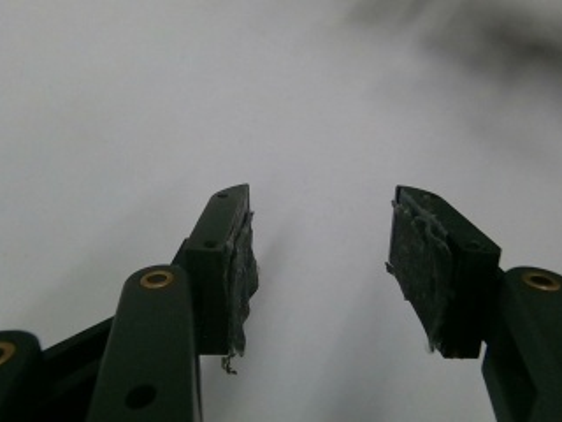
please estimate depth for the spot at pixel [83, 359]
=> Roughly 7 cm from the viewpoint.
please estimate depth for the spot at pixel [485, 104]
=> Roughly 22 cm from the viewpoint.
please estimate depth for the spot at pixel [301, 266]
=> Roughly 15 cm from the viewpoint.
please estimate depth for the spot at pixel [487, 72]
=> Roughly 24 cm from the viewpoint.
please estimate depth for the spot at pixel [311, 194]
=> Roughly 17 cm from the viewpoint.
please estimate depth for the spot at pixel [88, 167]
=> Roughly 15 cm from the viewpoint.
